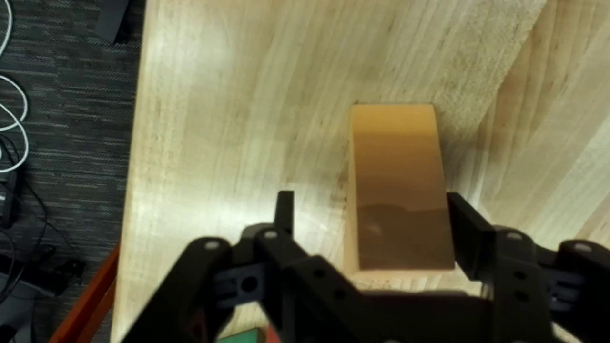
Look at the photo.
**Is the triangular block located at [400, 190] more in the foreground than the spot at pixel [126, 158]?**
Yes

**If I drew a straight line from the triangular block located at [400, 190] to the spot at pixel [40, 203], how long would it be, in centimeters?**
roughly 149.3 centimeters

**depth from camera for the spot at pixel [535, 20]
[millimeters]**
Roughly 145 millimeters.

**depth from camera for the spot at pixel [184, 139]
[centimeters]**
17.2 centimeters from the camera.

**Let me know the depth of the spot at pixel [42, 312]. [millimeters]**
Estimated at 1459 millimeters.

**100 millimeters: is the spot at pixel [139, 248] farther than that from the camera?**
Yes

